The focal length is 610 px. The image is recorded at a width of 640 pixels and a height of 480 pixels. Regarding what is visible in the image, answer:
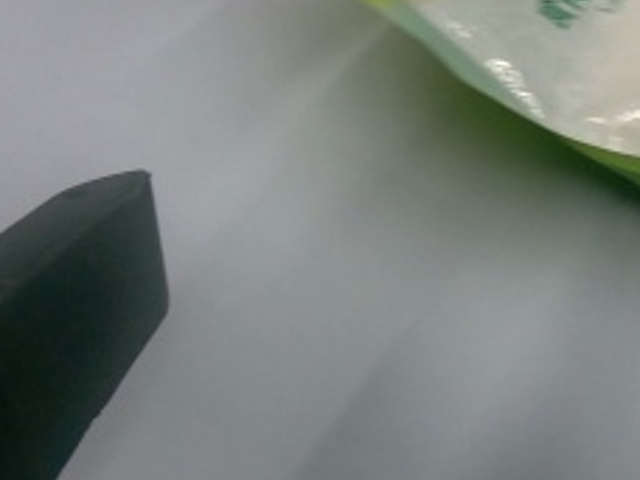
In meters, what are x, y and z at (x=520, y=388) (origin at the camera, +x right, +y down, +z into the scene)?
(0.045, 0.034, 0.134)

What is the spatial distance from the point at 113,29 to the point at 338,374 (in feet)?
0.502

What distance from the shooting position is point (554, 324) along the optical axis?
0.141 m

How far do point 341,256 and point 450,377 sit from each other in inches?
1.66

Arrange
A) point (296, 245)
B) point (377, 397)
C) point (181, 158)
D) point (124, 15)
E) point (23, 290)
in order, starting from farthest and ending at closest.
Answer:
1. point (124, 15)
2. point (181, 158)
3. point (296, 245)
4. point (377, 397)
5. point (23, 290)

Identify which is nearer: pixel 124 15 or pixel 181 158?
pixel 181 158

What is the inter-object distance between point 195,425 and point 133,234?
0.227 feet

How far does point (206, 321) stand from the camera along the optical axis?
154mm

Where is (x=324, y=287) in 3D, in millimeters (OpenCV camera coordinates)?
(2, 12, 155)

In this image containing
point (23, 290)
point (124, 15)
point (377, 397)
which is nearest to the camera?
point (23, 290)

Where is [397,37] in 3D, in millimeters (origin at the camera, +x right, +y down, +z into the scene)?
(27, -69, 204)

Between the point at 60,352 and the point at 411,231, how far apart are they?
10.4 centimetres

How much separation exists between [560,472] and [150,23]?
19.4 centimetres

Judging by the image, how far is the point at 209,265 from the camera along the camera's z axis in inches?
6.41

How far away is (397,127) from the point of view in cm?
18.2

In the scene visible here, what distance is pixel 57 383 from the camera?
0.071m

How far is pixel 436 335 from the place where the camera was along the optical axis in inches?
5.66

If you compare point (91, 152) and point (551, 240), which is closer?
point (551, 240)

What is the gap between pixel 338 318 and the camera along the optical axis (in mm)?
150

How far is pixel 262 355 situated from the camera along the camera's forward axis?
5.79 inches

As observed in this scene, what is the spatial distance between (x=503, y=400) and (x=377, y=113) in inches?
3.71

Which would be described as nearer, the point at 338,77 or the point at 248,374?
the point at 248,374

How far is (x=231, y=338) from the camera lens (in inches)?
5.93
